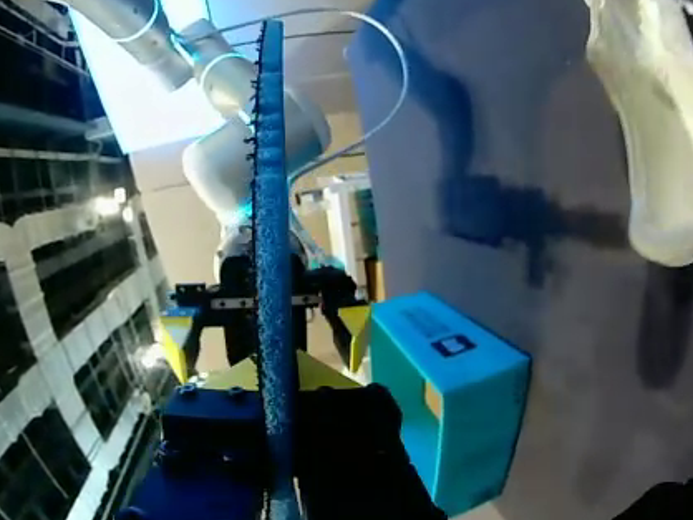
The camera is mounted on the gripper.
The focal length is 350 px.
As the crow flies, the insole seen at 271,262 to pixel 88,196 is 613 cm.
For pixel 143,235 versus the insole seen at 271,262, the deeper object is pixel 143,235.
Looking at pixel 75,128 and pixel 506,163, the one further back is pixel 75,128.
